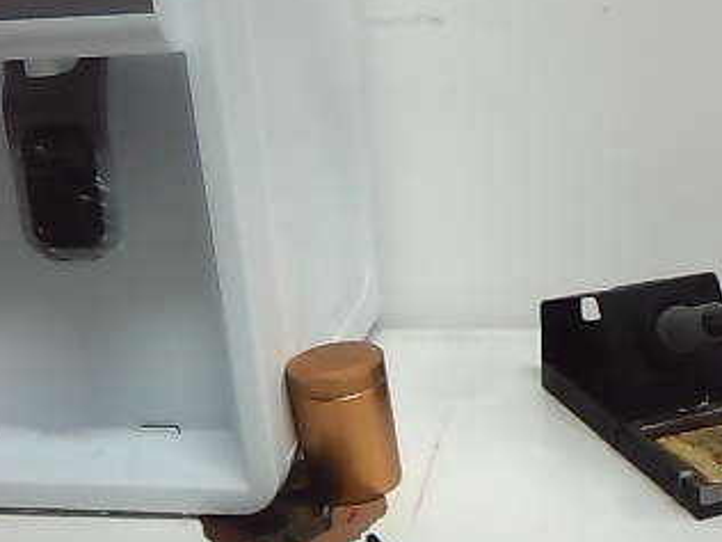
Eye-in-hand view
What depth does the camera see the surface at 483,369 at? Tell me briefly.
It's roughly 64.2cm from the lens.
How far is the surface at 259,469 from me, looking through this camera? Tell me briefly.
About 48.5cm.
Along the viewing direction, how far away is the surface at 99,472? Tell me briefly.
That's 51.3cm.
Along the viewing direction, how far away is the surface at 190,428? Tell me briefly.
53.9cm from the camera.
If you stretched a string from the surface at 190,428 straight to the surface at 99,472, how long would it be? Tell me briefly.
Roughly 5.1cm in a straight line.
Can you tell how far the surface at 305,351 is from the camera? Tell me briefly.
Maybe 51.8cm.
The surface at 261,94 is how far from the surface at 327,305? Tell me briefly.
About 14.5cm, straight-line.
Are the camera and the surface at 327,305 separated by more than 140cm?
No.
